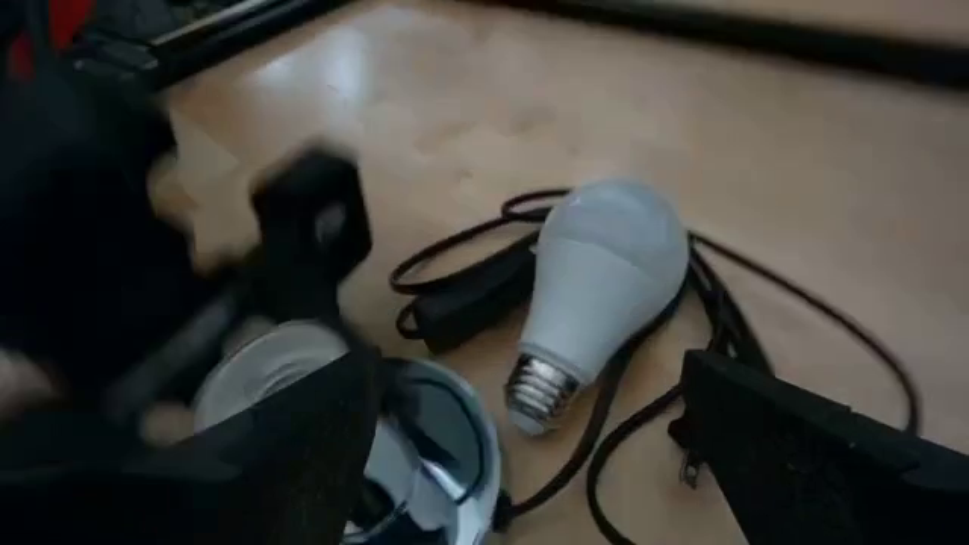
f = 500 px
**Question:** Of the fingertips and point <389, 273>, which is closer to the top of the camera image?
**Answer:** Point <389, 273>.

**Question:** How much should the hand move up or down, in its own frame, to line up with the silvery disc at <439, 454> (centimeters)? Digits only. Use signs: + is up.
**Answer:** -5.9

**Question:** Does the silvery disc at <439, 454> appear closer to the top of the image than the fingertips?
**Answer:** No.

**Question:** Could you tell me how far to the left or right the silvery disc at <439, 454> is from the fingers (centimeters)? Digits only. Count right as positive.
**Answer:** -2.6

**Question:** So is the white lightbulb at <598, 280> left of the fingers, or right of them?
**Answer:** right

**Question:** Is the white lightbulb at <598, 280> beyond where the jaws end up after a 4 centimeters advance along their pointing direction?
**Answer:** Yes.

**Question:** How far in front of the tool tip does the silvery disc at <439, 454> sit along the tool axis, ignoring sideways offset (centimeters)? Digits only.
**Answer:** 3.8

